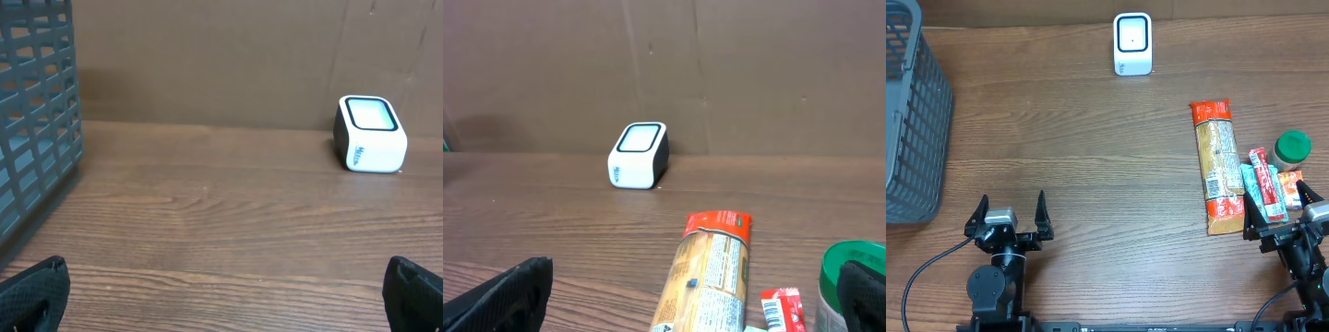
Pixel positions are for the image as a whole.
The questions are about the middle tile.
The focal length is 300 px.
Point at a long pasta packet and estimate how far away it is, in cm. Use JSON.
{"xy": [708, 276], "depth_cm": 29.1}
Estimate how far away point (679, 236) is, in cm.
40.8
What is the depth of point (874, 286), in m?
0.076
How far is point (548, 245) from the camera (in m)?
0.419
